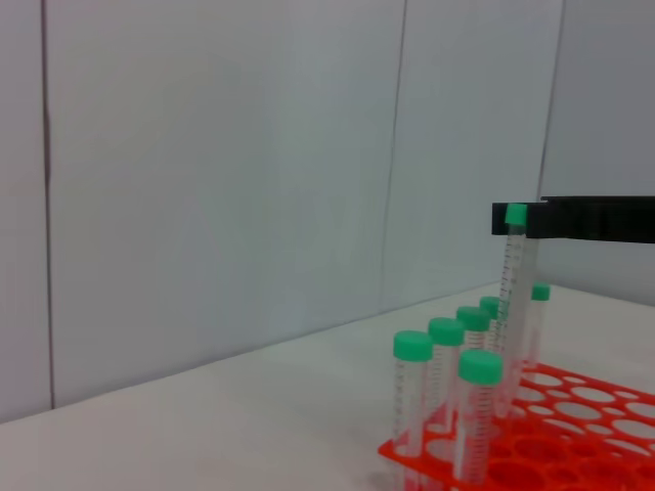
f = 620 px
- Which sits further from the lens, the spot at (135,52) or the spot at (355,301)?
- That's the spot at (355,301).
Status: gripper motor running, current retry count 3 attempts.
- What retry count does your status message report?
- The status message reports a retry count of 3 attempts.
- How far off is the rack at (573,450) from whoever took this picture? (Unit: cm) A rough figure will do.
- The rack at (573,450) sits about 36 cm away.
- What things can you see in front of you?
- Clear tubes with green caps, a red rack, a black gripper part, a white surface and pale wall panels.
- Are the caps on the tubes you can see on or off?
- The green caps are on the tubes.
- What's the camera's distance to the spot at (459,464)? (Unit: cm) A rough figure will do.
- Close to 32 cm.
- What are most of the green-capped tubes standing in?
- They are standing in a red rack with round holes.
